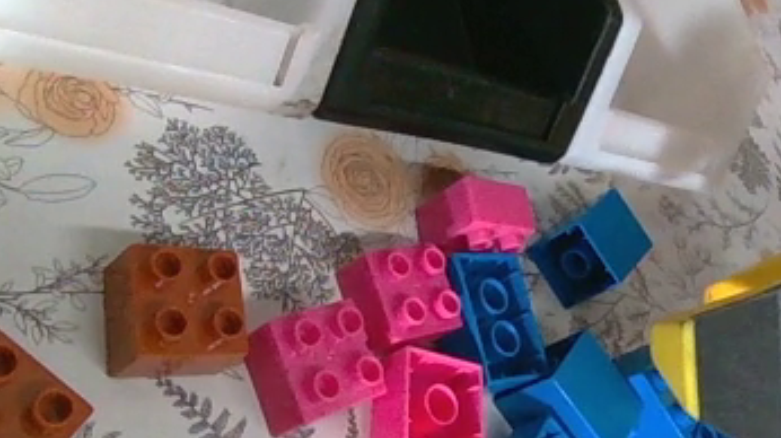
**Question:** Measuring distance in pixels from the image's bottom edge, which of the small orange-brown studded plastic brick at <170, 296> or the pink brick at <427, 421> is farther?
**Answer:** The small orange-brown studded plastic brick.

**Question:** Reading this image like a line of Arabic text, which would you reach first, the pink brick at <427, 421> or the small orange-brown studded plastic brick at <170, 296>?
**Answer:** The pink brick.

**Question:** If I poke the left side of the small orange-brown studded plastic brick at <170, 296>, as seen in the image, does it move closer to the pink brick at <427, 421>?
**Answer:** Yes.

**Question:** If the items were listed from top to bottom as they appear in the image, would the small orange-brown studded plastic brick at <170, 296> come after the pink brick at <427, 421>?
**Answer:** No.

